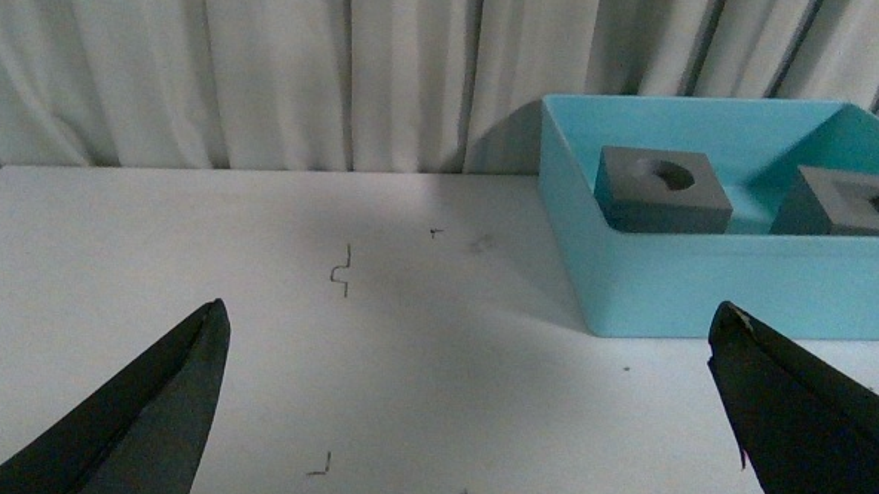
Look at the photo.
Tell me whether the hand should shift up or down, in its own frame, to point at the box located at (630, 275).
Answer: down
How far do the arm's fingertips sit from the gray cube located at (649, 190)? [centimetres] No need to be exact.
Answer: around 42 centimetres
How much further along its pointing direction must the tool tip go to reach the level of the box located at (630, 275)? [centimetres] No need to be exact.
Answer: around 25 centimetres
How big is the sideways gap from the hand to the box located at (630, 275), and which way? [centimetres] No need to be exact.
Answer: right: 15 centimetres
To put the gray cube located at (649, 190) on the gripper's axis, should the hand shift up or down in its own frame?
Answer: down
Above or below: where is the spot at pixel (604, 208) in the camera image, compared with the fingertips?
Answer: above
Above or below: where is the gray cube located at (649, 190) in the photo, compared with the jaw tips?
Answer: above
